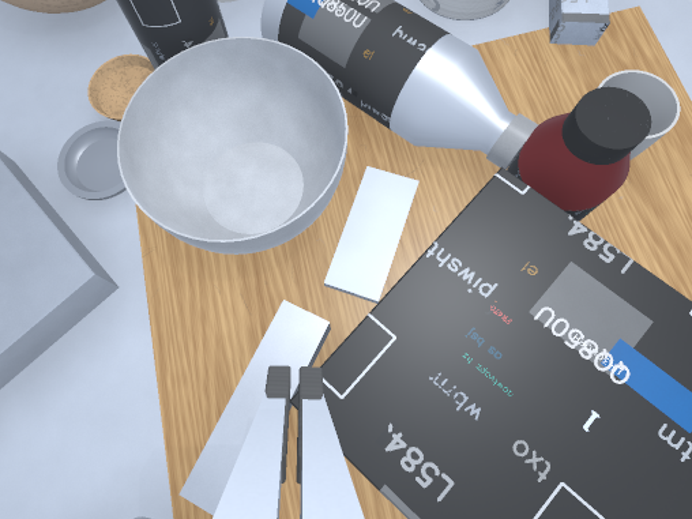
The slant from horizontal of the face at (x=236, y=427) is 0°.
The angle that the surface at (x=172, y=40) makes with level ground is 90°.
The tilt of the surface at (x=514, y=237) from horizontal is 0°.
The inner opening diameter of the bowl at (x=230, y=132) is 12 cm.
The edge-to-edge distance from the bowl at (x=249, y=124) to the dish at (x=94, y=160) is 3 cm.
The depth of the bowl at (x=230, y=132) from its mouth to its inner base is 6 cm.
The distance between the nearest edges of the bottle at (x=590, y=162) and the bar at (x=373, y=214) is 4 cm.
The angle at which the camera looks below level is 72°.
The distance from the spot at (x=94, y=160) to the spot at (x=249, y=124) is 11 cm.
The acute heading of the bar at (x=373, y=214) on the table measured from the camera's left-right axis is 71°.
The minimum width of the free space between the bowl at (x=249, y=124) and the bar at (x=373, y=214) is 2 cm.
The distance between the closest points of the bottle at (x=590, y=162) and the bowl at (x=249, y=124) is 9 cm.
